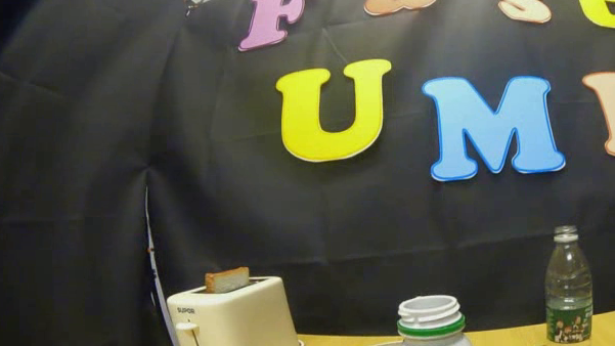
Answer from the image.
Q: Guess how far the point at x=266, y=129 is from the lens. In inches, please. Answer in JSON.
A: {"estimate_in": 35.5}
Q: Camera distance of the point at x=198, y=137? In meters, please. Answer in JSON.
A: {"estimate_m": 0.959}
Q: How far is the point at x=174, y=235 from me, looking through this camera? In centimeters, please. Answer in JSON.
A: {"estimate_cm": 88.4}
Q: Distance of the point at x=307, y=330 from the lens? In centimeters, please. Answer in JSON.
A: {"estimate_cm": 72.6}
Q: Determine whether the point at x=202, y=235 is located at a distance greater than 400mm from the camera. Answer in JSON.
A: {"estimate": true}
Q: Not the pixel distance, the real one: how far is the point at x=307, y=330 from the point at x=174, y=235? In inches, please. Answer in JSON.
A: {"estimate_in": 18.2}
